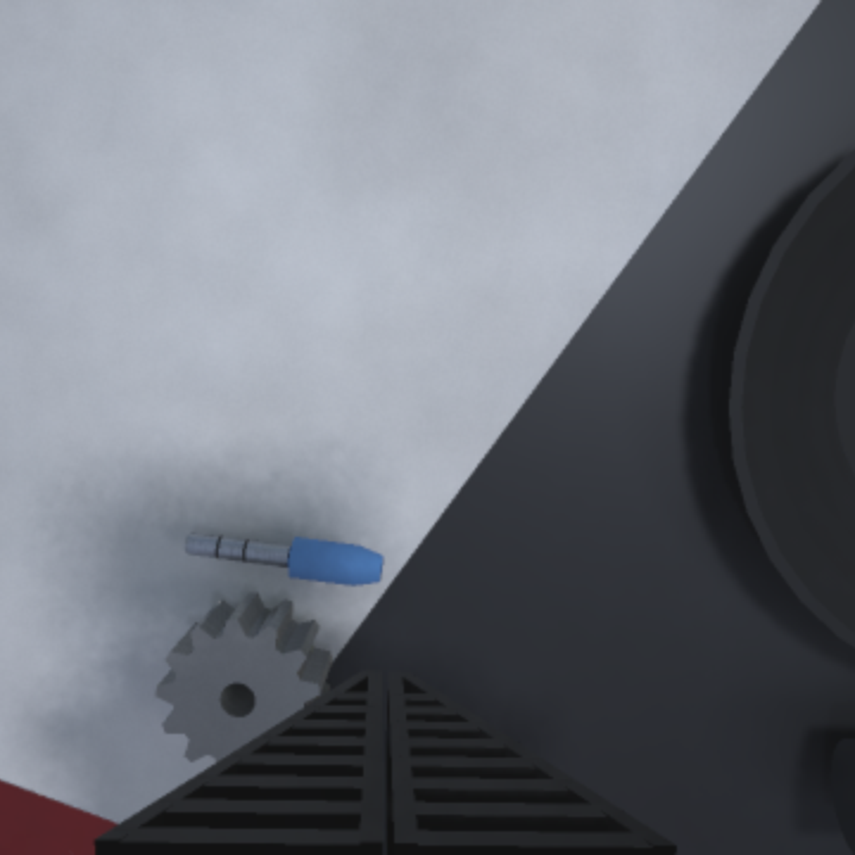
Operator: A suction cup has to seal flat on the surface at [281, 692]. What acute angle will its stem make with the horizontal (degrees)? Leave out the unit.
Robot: 90
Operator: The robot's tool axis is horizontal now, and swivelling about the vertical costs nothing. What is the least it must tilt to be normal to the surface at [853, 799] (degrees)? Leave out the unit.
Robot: 0
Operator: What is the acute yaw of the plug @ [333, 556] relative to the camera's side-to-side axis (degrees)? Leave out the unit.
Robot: 7
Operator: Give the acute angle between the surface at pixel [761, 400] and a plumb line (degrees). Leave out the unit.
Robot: 55
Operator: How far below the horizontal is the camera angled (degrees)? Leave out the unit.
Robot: 83
